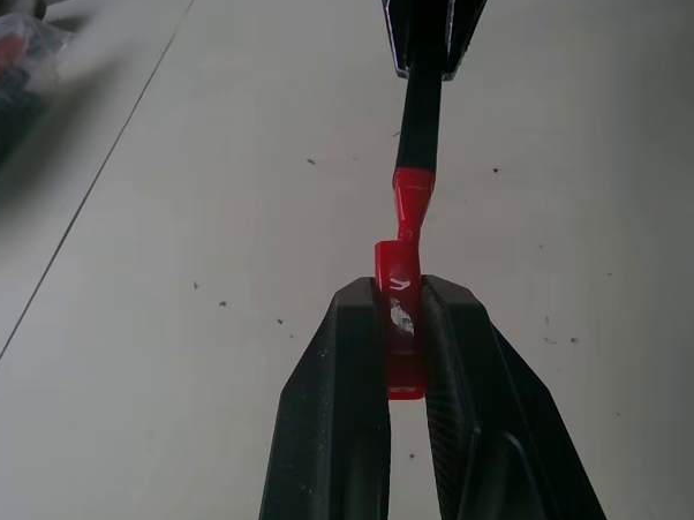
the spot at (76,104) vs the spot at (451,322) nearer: spot at (451,322)
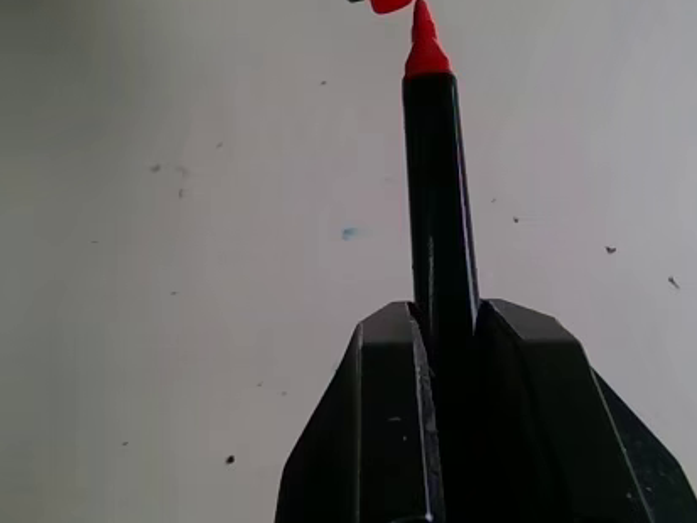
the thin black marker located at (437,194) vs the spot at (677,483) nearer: spot at (677,483)
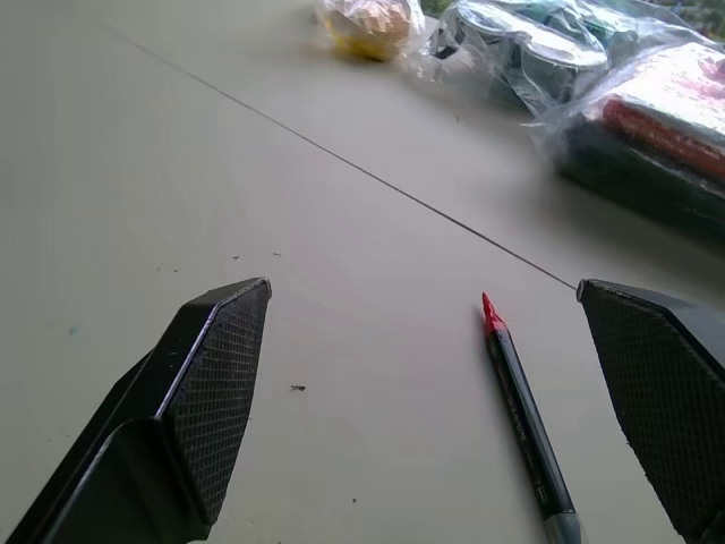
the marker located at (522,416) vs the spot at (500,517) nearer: spot at (500,517)
